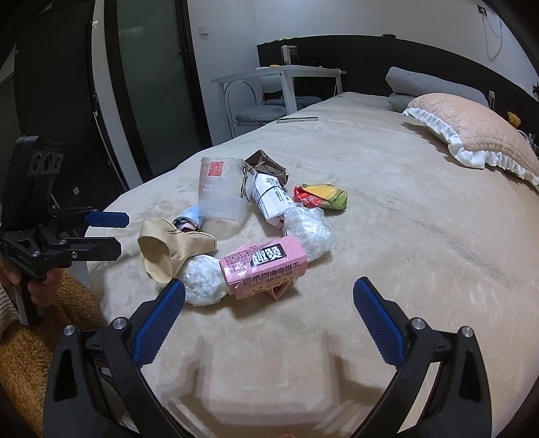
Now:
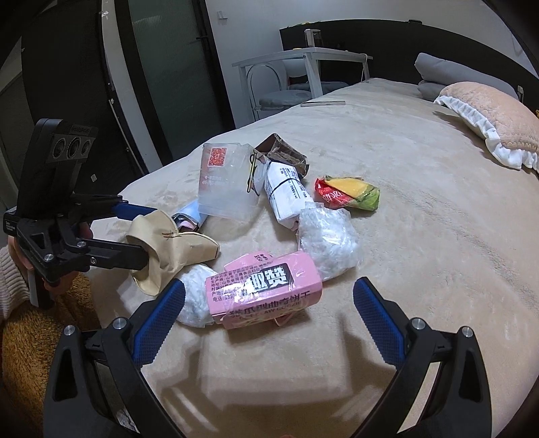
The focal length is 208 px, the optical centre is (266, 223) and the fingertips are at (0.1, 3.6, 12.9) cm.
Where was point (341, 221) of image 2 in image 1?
[317, 216]
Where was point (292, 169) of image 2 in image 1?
[275, 179]
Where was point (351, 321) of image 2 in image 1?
[332, 291]
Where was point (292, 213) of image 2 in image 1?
[278, 212]
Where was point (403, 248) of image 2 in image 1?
[369, 237]
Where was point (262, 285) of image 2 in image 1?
[264, 259]
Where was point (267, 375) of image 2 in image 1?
[270, 340]
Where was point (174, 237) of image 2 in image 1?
[178, 233]
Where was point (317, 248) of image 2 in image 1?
[300, 236]
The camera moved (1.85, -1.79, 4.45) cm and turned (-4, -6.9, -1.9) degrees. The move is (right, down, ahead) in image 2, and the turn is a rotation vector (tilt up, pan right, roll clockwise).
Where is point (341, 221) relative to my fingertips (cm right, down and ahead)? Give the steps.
Match in image 1: (317, 216)
Lens distortion: small
With the camera's turn undone = (317, 216) rotated by (4, 6.9, 1.9) degrees = (345, 203)
Shift in y = 203 − 221 = -18 px
Pixels from centre = 203 − 223 = -20 px
Depth = (focal length × move down − pixels from centre × move ahead) ÷ shift = (208 × (-1.79) − (-20) × 4.45) ÷ (-18) = (-372.32 − (-89)) ÷ (-18) = -283.32 ÷ (-18) = 15.7 cm
Right of the camera ≈ 5.9 cm
Down from the camera ≈ -0.2 cm
Offset = (right, down, depth) − fingertips = (5.9, -0.2, 15.7) − (0.1, 3.6, 12.9) = (5.8, -3.8, 2.8) cm
Between the fingers? no
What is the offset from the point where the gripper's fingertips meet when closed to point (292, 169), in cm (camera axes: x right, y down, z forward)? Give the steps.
Match in image 1: (275, 179)
Lens distortion: too large to triangulate
Depth ≈ 21.5 cm
Right of the camera ≈ 2.8 cm
Down from the camera ≈ -5.8 cm
Offset = (right, down, depth) − fingertips = (2.8, -5.8, 21.5) − (0.1, 3.6, 12.9) = (2.7, -9.4, 8.6) cm
Between the fingers? no
